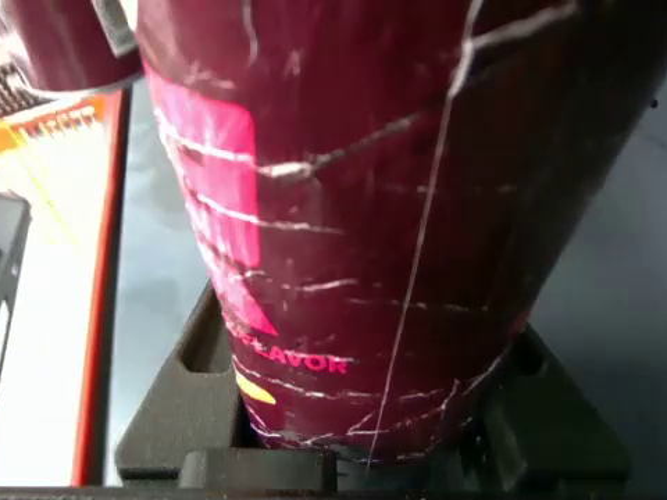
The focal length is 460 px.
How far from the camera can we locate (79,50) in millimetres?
167

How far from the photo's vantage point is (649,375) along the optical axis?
179 millimetres

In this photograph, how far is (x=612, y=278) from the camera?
20.9cm

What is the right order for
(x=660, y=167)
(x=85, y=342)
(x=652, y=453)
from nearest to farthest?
(x=652, y=453)
(x=85, y=342)
(x=660, y=167)

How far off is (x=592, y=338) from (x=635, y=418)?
0.110 feet

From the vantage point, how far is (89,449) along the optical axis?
0.165 metres

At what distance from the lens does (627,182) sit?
24.3 centimetres

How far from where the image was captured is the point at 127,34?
0.174m

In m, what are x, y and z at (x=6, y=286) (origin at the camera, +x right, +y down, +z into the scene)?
(-0.317, 0.036, 0.426)

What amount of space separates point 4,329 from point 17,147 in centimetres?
35.0

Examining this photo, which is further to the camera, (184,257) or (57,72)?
(184,257)

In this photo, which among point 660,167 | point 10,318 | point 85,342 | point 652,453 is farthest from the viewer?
point 10,318

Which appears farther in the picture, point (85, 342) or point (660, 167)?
point (660, 167)

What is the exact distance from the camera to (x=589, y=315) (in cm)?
19.8

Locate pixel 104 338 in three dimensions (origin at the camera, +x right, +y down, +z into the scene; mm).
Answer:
(-100, 39, 196)

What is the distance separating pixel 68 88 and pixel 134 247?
0.289 feet

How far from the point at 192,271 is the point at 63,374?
71 millimetres

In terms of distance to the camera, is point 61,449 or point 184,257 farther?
point 184,257

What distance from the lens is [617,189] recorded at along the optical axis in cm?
24.1

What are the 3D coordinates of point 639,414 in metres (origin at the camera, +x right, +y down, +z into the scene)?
(0.111, 0.060, 0.170)

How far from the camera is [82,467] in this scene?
161 mm

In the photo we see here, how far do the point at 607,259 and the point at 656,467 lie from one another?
0.302ft
